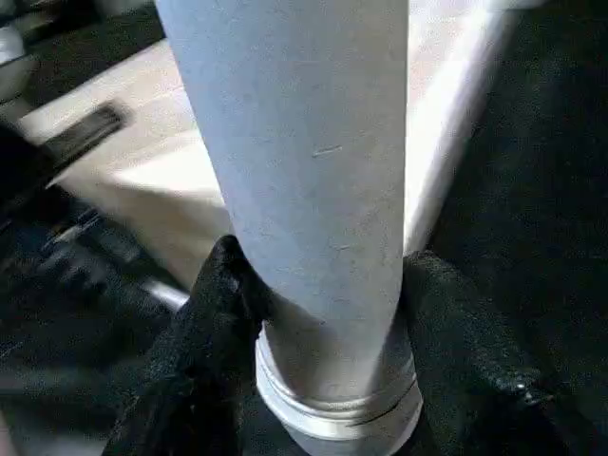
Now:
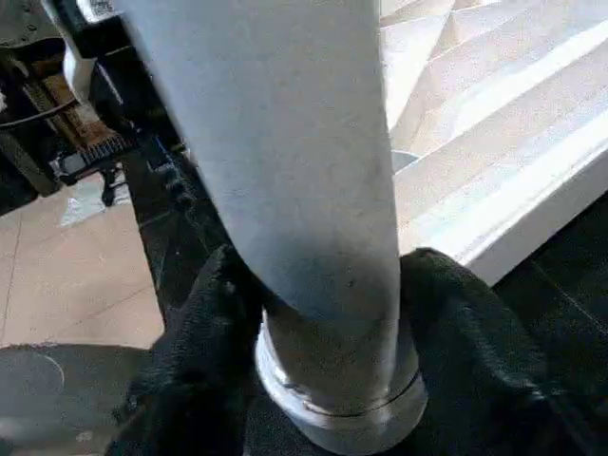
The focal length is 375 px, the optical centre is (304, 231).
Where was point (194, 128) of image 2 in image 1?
moved
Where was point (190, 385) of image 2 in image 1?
on the gripper
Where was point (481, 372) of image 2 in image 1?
on the gripper
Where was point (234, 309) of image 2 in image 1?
on the gripper
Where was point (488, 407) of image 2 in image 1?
on the gripper
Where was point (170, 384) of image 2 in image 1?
on the gripper
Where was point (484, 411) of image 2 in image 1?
on the gripper
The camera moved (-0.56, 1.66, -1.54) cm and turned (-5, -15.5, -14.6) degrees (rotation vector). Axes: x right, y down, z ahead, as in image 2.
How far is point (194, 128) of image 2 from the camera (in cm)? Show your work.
Match in image 1: it moved, so can't triangulate
Depth by eye ≈ 7.0 cm
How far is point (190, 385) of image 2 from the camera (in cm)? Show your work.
Match in image 1: it moves with the camera, so can't triangulate
Depth by eye ≈ 6.6 cm
